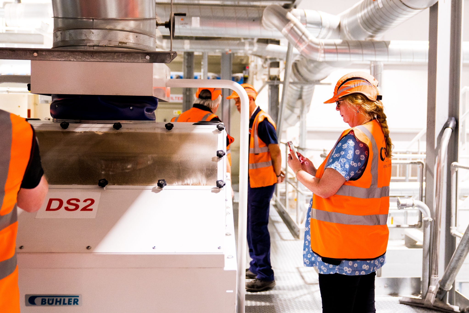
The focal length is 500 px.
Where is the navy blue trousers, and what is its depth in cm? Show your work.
Location: (260, 230)
Edge pixels: (258, 188), (261, 279)
Apparent span = √((261 − 258)² + (279 − 188)²) = 91 px
True span ≈ 77.7 cm
Distance from the camera = focal length × true span ÷ apparent span = 500 × 77.7 ÷ 91 = 426.9 cm
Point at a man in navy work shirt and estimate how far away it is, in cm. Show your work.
Location: (260, 190)
Edge pixels: (250, 85), (260, 290)
Apparent span = √((260 − 250)² + (290 − 85)²) = 205 px
True span ≈ 175.1 cm
Distance from the camera = focal length × true span ÷ apparent span = 500 × 175.1 ÷ 205 = 427.1 cm
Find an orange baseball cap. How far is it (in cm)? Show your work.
Location: (356, 86)
Edge pixels: (334, 88), (377, 84)
Apparent span = √((377 − 334)² + (88 − 84)²) = 43 px
True span ≈ 25.3 cm
Distance from the camera = focal length × true span ÷ apparent span = 500 × 25.3 ÷ 43 = 294.2 cm
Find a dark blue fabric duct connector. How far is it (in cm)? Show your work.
Location: (103, 107)
Edge pixels: (50, 106), (155, 108)
Apparent span = √((155 − 50)² + (108 − 106)²) = 105 px
True span ≈ 60.4 cm
Distance from the camera = focal length × true span ÷ apparent span = 500 × 60.4 ÷ 105 = 287.6 cm
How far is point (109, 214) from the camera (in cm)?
251.5
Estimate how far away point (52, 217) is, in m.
2.485
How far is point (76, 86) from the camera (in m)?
2.555
